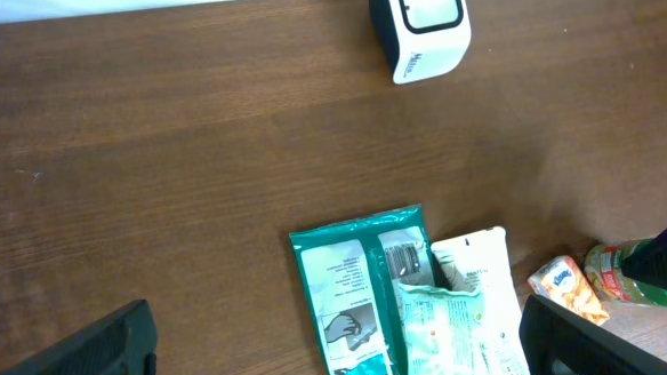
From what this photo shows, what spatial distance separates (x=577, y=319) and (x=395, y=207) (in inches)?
12.91

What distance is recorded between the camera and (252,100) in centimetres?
40.8

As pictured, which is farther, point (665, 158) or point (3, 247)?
point (665, 158)

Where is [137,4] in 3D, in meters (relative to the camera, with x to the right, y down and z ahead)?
(-0.216, -0.202, 0.409)

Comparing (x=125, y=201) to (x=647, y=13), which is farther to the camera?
(x=647, y=13)

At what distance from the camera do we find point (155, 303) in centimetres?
34.1

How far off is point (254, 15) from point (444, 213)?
0.317 metres

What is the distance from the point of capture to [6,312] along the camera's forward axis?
32.0cm

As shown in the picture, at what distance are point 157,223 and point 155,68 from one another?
6.64 inches

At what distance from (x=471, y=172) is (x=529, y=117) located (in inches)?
4.67

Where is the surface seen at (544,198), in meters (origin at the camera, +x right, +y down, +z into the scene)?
(0.253, 0.013, 0.437)

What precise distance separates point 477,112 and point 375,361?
1.018ft

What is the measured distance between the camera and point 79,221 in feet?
1.141

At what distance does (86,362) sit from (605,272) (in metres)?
0.469

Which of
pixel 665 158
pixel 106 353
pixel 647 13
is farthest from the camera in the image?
pixel 647 13

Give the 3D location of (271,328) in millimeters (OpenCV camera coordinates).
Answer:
(-59, 133, 351)

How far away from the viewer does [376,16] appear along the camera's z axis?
439 millimetres

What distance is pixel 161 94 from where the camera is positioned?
39.2cm

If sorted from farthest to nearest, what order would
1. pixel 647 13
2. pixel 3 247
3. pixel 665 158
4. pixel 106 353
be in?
pixel 647 13
pixel 665 158
pixel 3 247
pixel 106 353

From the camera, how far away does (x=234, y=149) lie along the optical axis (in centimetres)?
39.0

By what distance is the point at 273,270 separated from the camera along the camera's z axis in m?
0.365

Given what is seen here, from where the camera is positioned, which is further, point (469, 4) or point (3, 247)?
point (469, 4)

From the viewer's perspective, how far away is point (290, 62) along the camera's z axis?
16.82 inches
